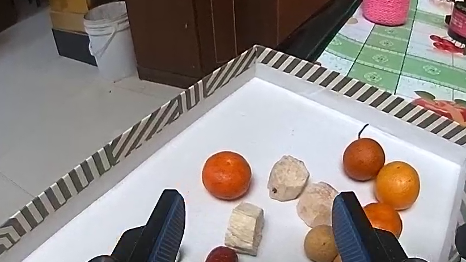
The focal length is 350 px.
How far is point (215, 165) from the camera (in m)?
0.225
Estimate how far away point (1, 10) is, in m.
2.718
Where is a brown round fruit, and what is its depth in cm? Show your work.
Location: (363, 156)
Edges: (350, 177), (375, 140)
Size in pixels = √((375 - 350)² + (177 - 140)²) = 45 px
True size ≈ 3.2 cm
Depth = focal length · true size / size in pixels = 350 · 3.2 / 45 = 24.9 cm
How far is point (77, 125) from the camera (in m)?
1.528
